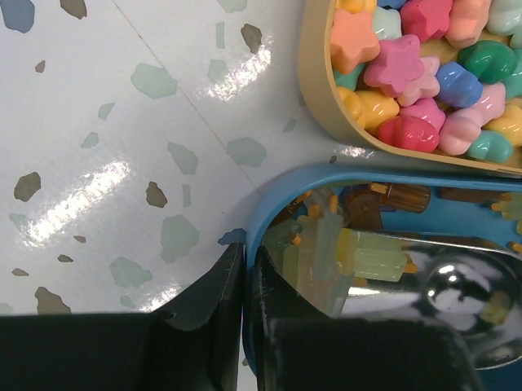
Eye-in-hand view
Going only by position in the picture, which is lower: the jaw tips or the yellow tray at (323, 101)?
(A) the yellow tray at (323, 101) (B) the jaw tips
(B)

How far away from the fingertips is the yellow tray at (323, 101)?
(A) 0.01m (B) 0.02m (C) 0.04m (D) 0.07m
(D)

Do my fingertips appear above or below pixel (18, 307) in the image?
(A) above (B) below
(A)

